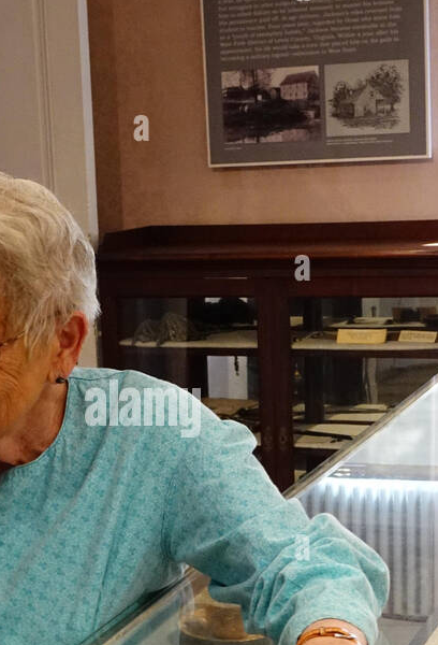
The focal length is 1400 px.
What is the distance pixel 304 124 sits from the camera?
492cm

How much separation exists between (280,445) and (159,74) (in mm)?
1446

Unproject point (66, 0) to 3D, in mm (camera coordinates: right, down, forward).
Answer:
(-508, -1058, 4730)

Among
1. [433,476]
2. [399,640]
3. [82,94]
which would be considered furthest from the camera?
[82,94]

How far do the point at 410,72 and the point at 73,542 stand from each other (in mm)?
3377

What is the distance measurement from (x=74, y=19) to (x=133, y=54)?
0.44m

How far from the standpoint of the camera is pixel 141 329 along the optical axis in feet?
15.9

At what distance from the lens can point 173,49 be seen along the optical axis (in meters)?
5.09

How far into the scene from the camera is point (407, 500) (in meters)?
1.99

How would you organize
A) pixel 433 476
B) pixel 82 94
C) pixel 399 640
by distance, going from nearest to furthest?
pixel 399 640
pixel 433 476
pixel 82 94

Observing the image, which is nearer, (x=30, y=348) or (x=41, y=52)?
(x=30, y=348)

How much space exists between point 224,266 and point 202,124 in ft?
2.30

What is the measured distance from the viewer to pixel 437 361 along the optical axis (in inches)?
172

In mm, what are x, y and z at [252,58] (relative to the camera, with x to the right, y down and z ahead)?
(113, -903, 4949)

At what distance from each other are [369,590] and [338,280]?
9.81 ft

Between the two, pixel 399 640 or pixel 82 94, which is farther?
pixel 82 94

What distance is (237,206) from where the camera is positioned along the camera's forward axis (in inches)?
198

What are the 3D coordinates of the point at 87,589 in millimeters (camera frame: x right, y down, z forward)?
(-157, 319, 1651)

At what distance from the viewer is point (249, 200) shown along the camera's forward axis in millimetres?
5028

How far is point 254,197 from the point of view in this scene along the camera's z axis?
16.5 ft

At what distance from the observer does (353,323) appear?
4492 millimetres

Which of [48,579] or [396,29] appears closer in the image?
[48,579]

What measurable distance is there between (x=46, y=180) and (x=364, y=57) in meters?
1.15
